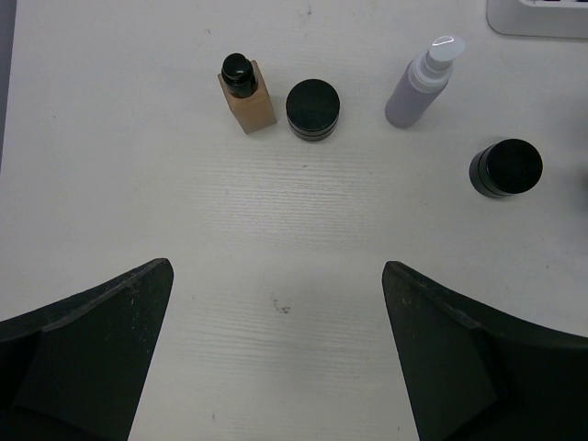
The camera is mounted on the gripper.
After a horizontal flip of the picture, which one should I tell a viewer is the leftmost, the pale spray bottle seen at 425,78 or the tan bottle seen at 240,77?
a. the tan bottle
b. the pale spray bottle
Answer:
b
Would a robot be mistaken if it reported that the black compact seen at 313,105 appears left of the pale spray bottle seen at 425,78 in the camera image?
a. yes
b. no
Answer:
b
